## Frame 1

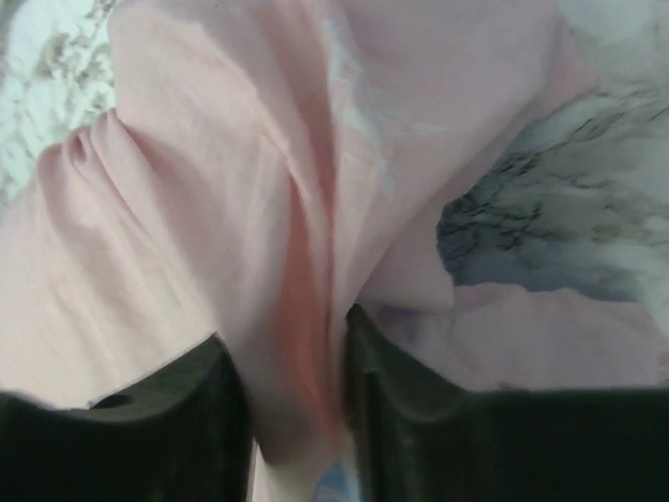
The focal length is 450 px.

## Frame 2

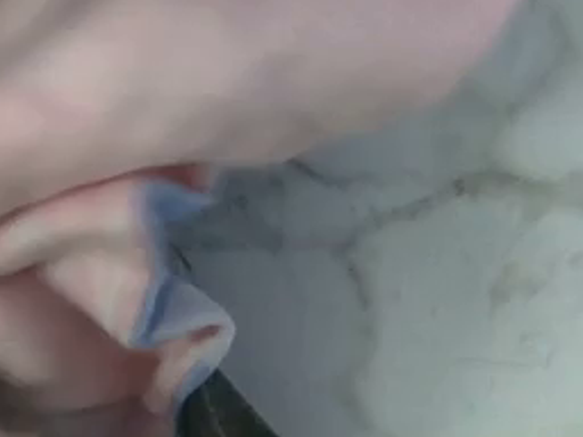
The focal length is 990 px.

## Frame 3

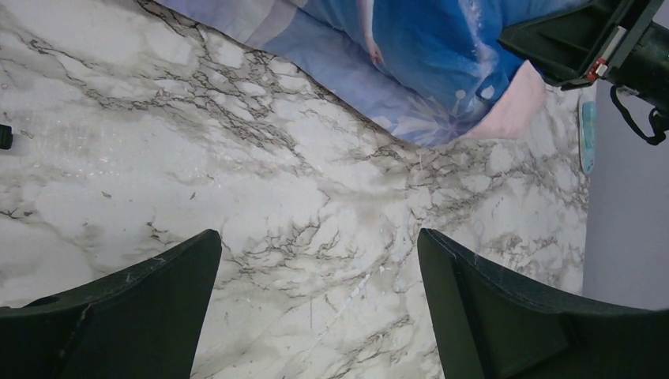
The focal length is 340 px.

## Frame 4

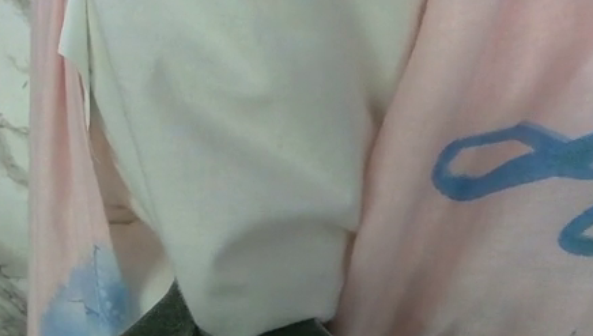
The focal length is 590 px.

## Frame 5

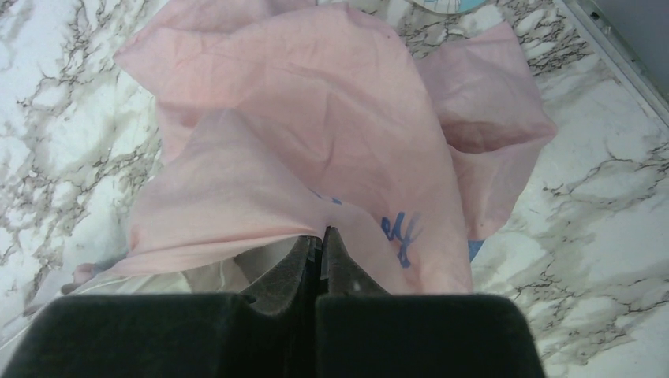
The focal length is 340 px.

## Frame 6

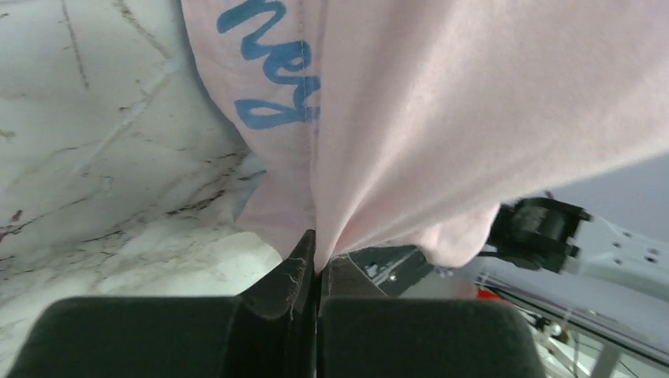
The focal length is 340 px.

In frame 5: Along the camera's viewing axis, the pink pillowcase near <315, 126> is 23.6 centimetres out.
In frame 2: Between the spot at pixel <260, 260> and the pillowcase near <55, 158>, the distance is 11.3 centimetres.
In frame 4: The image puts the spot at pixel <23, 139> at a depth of 42.4 centimetres.
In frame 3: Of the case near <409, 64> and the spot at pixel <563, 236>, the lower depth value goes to the case near <409, 64>.
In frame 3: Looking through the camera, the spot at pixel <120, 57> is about 23.2 centimetres away.
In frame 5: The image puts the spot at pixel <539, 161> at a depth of 28.0 centimetres.
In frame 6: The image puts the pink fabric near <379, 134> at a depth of 11.1 centimetres.
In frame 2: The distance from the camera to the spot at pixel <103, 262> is 13.1 centimetres.
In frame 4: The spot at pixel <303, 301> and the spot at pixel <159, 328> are 2.8 centimetres apart.
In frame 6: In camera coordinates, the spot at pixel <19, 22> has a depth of 10.0 centimetres.
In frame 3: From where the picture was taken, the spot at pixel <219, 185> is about 27.3 centimetres away.
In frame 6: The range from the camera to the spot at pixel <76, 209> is 12.7 centimetres.
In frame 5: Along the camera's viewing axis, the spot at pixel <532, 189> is 28.5 centimetres out.
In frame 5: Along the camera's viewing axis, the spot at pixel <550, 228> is 28.7 centimetres out.
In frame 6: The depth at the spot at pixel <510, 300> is 73.2 centimetres.
